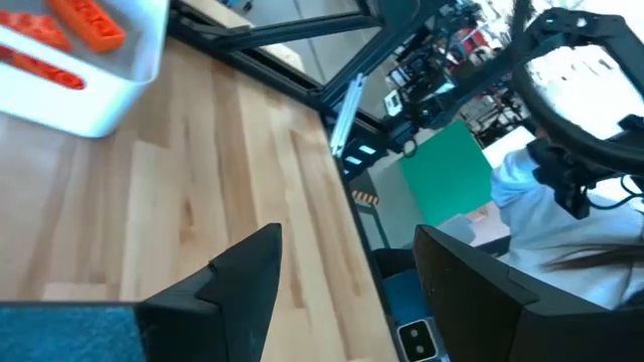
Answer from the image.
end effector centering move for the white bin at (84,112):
20.1 centimeters to the left / 2.2 centimeters up.
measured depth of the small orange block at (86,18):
32.5 centimeters.
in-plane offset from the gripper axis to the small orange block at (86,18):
25.1 centimeters to the left / 10.1 centimeters up.
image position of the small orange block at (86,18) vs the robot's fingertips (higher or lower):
Higher.
